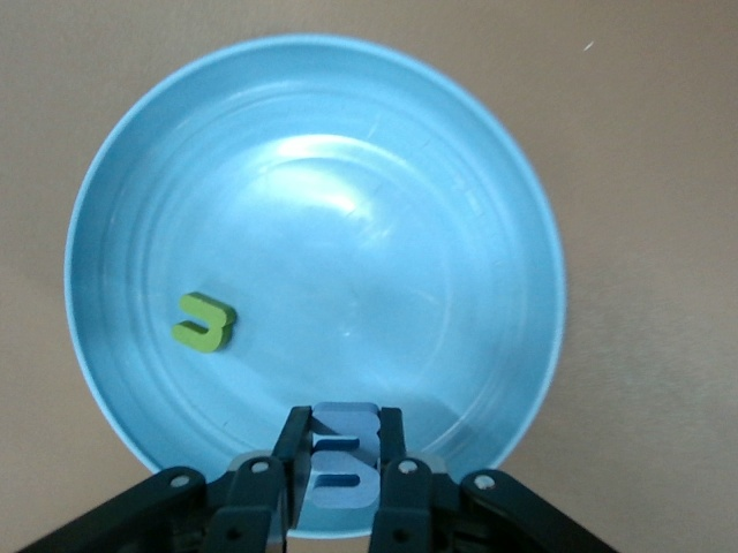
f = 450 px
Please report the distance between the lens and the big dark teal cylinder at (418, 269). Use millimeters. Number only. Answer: Big dark teal cylinder not found.
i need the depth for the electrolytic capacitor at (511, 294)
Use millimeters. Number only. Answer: No electrolytic capacitor in view.
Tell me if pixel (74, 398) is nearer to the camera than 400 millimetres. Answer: Yes.
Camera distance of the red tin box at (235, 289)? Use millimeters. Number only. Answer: Not in frame.
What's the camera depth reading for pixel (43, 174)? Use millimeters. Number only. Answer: 202
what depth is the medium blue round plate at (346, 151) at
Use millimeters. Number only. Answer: 182
